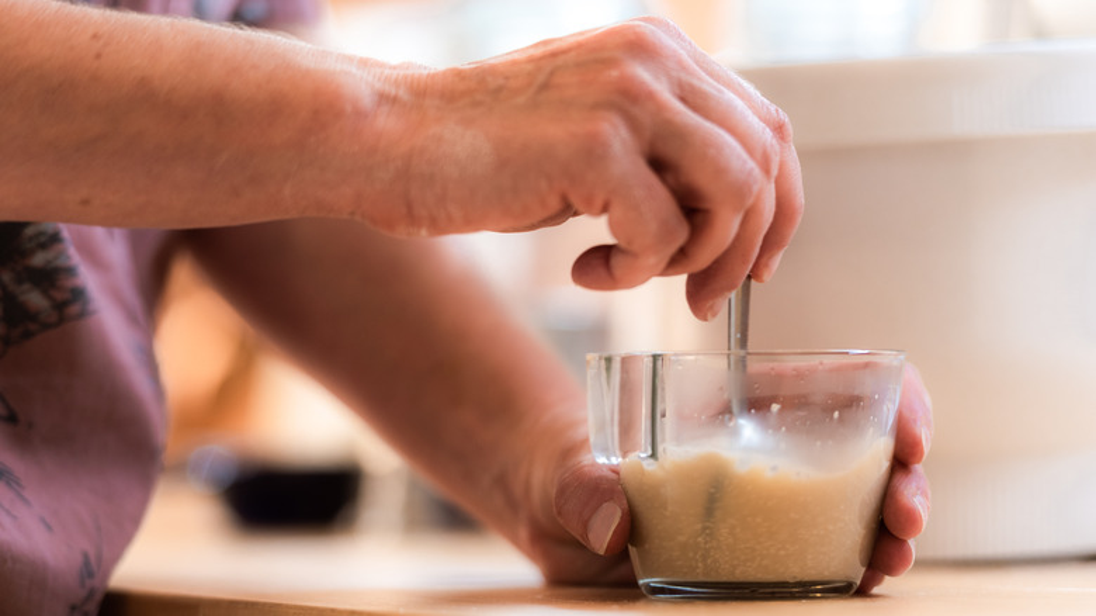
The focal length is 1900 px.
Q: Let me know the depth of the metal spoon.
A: 566 mm
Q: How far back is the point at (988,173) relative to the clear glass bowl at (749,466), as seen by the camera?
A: 142 mm
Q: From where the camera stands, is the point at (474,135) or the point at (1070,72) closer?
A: the point at (474,135)
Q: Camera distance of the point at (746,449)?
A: 520 mm
